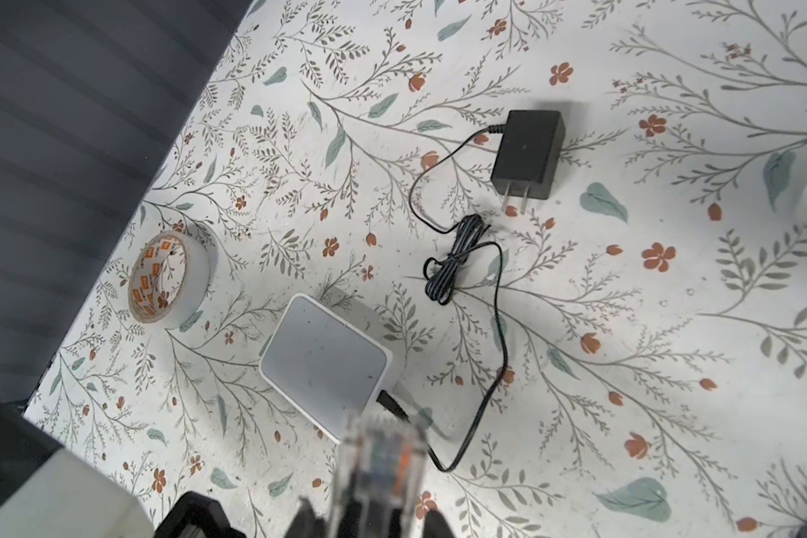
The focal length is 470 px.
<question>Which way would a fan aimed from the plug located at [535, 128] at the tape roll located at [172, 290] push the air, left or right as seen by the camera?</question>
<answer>left</answer>
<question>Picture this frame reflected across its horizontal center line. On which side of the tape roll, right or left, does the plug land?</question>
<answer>right</answer>
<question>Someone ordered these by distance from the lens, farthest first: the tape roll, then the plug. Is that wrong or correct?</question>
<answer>correct</answer>
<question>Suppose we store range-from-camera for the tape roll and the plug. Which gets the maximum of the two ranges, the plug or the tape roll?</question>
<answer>the tape roll</answer>
